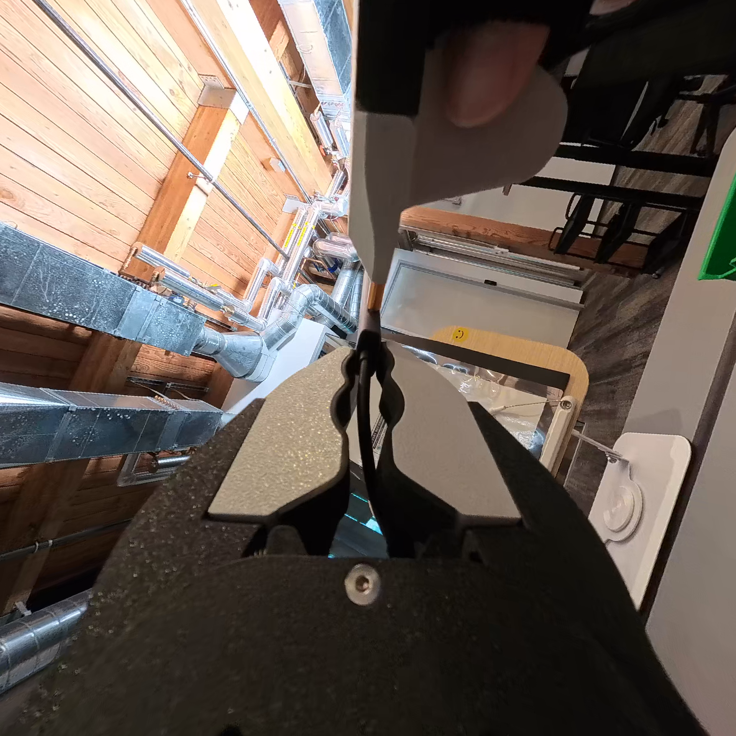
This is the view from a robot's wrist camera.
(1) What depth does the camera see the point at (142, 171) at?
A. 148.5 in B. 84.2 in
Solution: B
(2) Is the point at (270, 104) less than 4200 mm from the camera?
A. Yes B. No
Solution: A
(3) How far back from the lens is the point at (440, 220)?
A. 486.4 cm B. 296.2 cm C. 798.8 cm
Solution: B
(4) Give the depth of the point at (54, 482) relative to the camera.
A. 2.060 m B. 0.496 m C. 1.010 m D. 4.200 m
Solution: A
